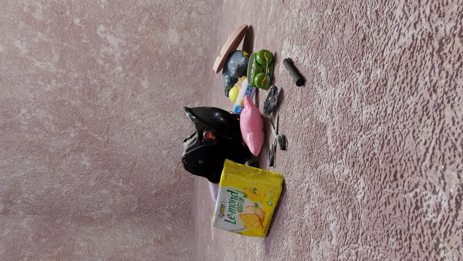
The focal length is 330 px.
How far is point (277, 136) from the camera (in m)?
0.902
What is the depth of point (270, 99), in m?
0.903
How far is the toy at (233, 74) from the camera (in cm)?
132.4
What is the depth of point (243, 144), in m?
1.244
